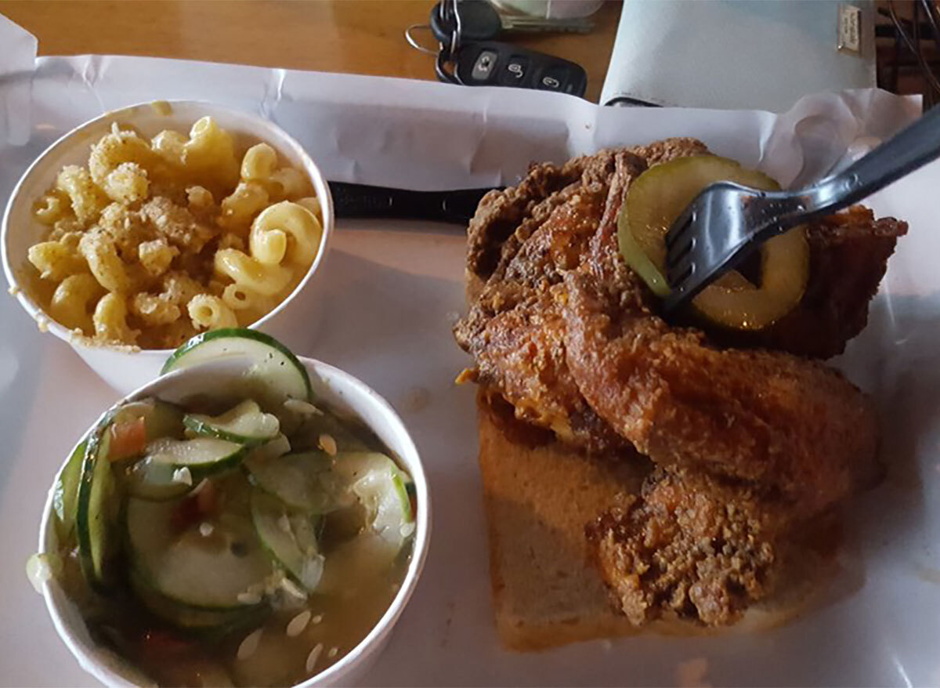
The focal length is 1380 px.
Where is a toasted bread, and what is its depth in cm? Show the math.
Pixel: (558, 543)
Edges: (485, 504), (855, 588)
Size in the image = sqrt((855 - 485)^2 + (588 - 504)^2) = 379 px
Actual size ≈ 11.3 cm
Depth = focal length * actual size / size in the image = 1380 * 11.3 / 379 = 41.1 cm
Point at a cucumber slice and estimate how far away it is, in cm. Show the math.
Pixel: (732, 285)
Edges: (633, 183), (793, 307)
Size in the image = sqrt((793 - 633)^2 + (307 - 183)^2) = 202 px
Actual size ≈ 5.8 cm
Depth = focal length * actual size / size in the image = 1380 * 5.8 / 202 = 39.6 cm
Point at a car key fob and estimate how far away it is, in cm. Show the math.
Pixel: (517, 67)
Edges: (456, 58), (587, 79)
Size in the image = sqrt((587 - 456)^2 + (79 - 58)^2) = 133 px
Actual size ≈ 4.9 cm
Depth = focal length * actual size / size in the image = 1380 * 4.9 / 133 = 50.8 cm
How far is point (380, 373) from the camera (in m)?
0.455
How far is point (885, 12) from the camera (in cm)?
52.9
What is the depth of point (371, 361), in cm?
45.8
